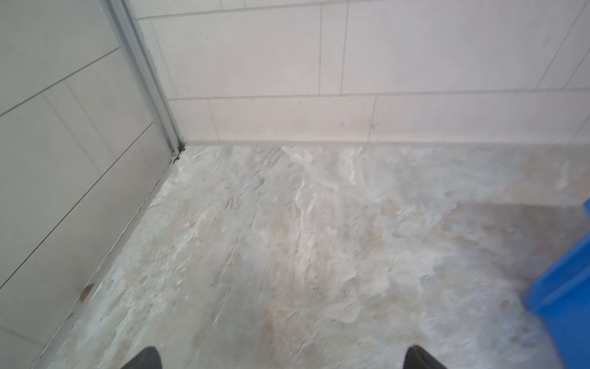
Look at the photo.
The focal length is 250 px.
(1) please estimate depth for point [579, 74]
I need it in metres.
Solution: 0.392
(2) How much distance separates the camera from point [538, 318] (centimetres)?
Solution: 24.9
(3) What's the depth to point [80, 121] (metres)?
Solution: 0.350
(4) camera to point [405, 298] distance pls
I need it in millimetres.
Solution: 273
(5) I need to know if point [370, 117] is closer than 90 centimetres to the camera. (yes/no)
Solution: yes
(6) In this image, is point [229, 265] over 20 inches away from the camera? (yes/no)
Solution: no
